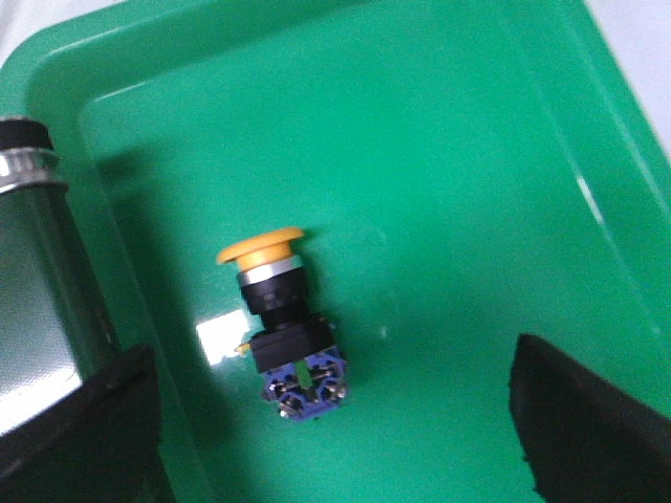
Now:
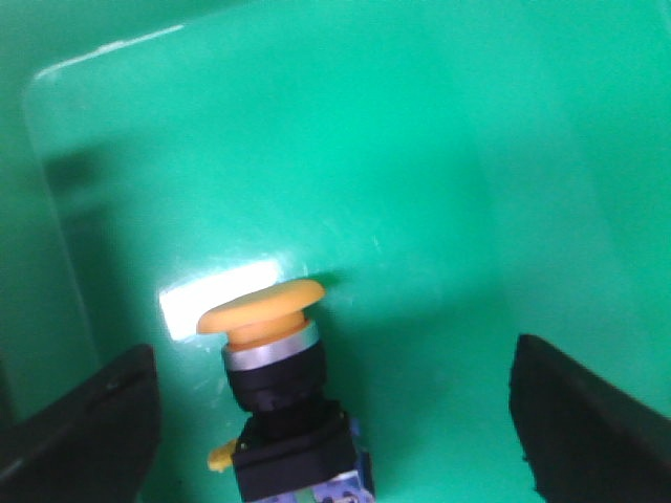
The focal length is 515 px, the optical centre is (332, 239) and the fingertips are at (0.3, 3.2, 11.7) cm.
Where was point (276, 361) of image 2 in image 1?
[273, 276]
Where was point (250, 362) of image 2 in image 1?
[255, 277]
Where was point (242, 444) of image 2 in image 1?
[255, 336]
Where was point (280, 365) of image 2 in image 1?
[276, 278]
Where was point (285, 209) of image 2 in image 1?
[274, 189]
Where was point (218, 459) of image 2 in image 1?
[241, 347]
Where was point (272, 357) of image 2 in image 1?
[270, 274]
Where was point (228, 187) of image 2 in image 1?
[231, 176]
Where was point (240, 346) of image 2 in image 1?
[248, 269]
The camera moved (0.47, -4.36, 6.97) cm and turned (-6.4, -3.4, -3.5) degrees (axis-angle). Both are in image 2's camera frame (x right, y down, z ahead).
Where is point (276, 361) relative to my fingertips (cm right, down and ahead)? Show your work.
Match in image 1: (273, 276)
Lens distortion: small
Corrected for the turn = (273, 276) rotated by (6.4, 3.4, 3.5) degrees = (303, 216)
Shift in y = 216 - 361 = -145 px
Pixels from centre = 216 - 239 = -23 px
Depth = (focal length * move down - pixels from centre * move ahead) / shift = (515 * (-4.36) - (-23) * 6.97) / (-145) = (-2245.4 - (-160.31)) / (-145) = -2085.09 / (-145) = 14.4 cm
Right of the camera = (x - centre x) * depth / focal length = (276 - 332) * 14.4 / 515 = -1.6 cm
Down from the camera = (y - centre y) * depth / focal length = (361 - 239) * 14.4 / 515 = 3.4 cm
Offset = (right, down, depth) - fingertips = (-1.6, 3.4, 14.4) - (0.3, 3.2, 11.7) = (-1.9, 0.2, 2.7) cm
Would closing now pinch that exact spot? no
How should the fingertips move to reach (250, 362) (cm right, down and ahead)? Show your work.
Match in image 1: (255, 277)
Lens distortion: small
Corrected for the turn = (255, 277) rotated by (6.4, 3.4, 3.5) degrees = (286, 216)
Shift in y = 216 - 362 = -146 px
Pixels from centre = 216 - 239 = -23 px
Depth = (focal length * move down - pixels from centre * move ahead) / shift = (515 * (-4.36) - (-23) * 6.97) / (-146) = (-2245.4 - (-160.31)) / (-146) = -2085.09 / (-146) = 14.3 cm
Right of the camera = (x - centre x) * depth / focal length = (250 - 332) * 14.3 / 515 = -2.3 cm
Down from the camera = (y - centre y) * depth / focal length = (362 - 239) * 14.3 / 515 = 3.4 cm
Offset = (right, down, depth) - fingertips = (-2.3, 3.4, 14.3) - (0.3, 3.2, 11.7) = (-2.6, 0.2, 2.6) cm
Would closing now pinch that exact spot? no
